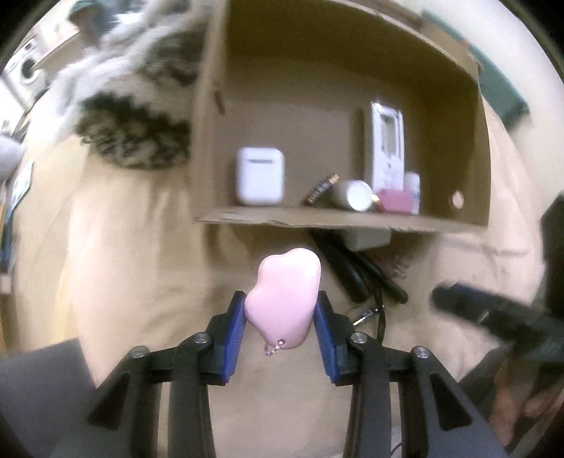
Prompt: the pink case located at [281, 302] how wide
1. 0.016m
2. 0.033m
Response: 2

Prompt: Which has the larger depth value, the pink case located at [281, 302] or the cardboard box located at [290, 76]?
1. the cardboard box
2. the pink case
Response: 1

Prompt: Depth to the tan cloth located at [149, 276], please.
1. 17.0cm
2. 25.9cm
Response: 1

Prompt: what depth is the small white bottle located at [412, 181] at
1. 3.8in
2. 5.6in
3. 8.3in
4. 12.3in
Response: 3

